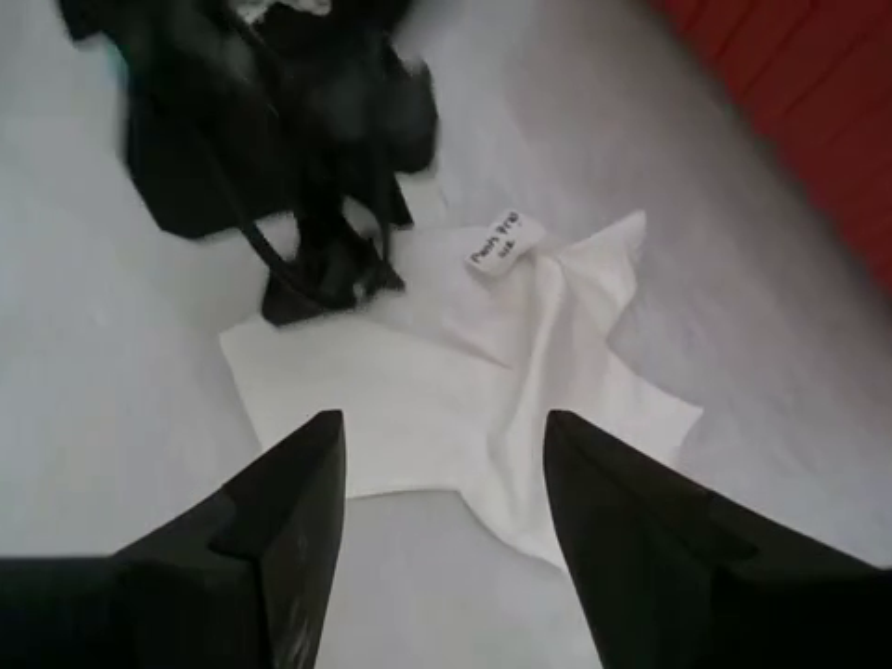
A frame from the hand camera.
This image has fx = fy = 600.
Q: does the tool need to go right to center on the paper label at x=495, y=244
True or false?
A: True
